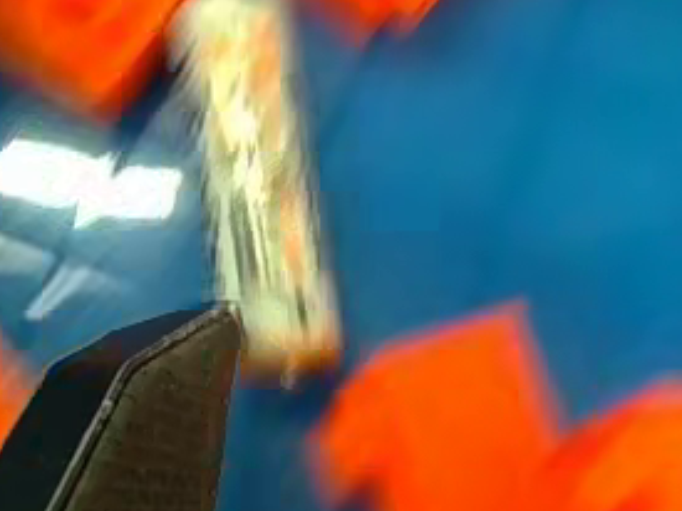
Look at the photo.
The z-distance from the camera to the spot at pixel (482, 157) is 137 millimetres.
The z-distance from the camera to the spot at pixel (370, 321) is 126 millimetres.
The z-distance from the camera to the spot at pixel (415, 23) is 142 millimetres.
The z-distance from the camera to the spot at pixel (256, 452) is 121 millimetres.
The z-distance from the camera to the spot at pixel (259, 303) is 121 millimetres.
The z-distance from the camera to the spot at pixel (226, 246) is 123 millimetres.
